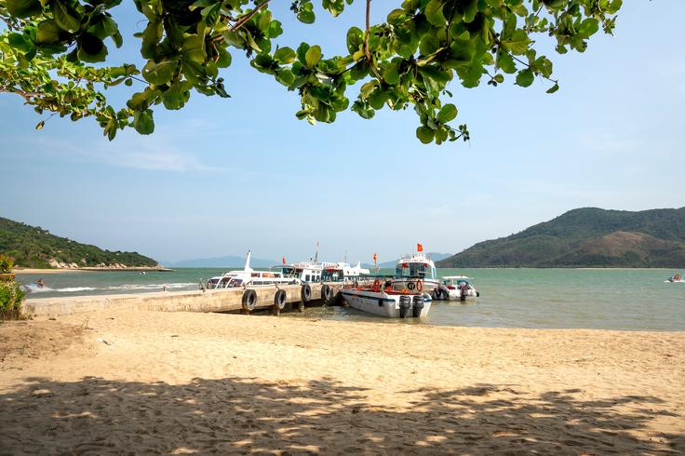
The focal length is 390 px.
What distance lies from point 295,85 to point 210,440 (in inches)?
156

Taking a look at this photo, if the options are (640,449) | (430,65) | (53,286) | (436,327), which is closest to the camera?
(430,65)

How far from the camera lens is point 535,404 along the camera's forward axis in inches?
240

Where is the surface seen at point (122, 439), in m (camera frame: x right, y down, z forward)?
(-2.43, 2.34, 4.35)

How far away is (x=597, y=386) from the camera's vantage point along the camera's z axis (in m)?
7.45

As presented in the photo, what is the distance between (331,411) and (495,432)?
2.13 m

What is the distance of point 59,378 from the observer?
6.58 meters

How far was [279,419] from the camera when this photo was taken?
512 centimetres

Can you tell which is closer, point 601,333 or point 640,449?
point 640,449

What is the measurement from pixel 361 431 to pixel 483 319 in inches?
857

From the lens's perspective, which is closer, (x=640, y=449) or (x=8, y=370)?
(x=640, y=449)

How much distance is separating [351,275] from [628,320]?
25218mm

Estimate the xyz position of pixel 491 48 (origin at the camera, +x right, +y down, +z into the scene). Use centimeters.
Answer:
(95, -114, 251)

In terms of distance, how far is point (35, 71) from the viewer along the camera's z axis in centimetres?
571

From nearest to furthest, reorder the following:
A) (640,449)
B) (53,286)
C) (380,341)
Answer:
(640,449) → (380,341) → (53,286)

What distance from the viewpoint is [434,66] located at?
7.33ft

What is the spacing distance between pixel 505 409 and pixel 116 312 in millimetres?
15416

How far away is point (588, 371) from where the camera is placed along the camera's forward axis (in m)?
9.05

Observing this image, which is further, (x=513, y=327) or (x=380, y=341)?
(x=513, y=327)

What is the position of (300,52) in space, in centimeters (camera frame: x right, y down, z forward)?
(-26, -108, 244)

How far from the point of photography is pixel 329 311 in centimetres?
3039

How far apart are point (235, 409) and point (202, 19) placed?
5.11m

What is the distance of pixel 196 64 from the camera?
79.3 inches
